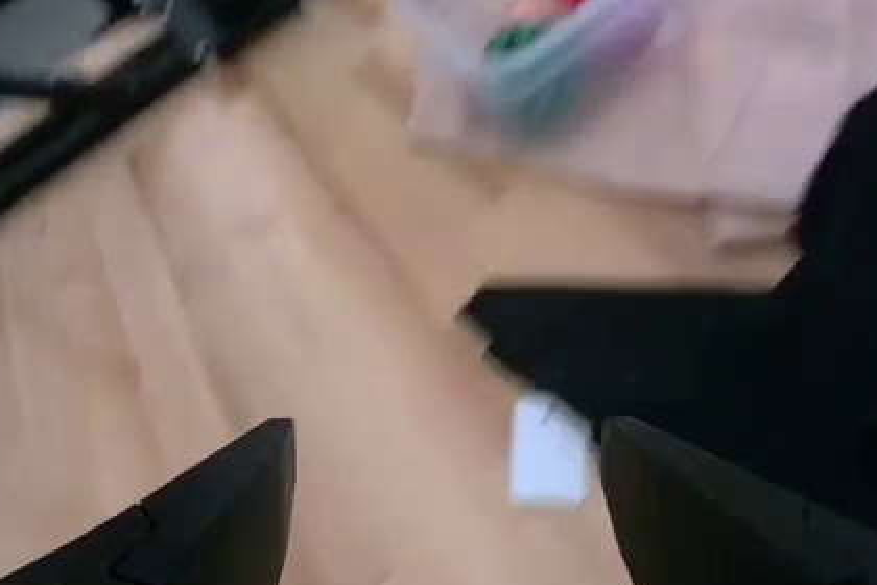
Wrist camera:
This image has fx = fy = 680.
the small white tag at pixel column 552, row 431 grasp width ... 36 millimetres
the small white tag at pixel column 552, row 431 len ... 53 millimetres
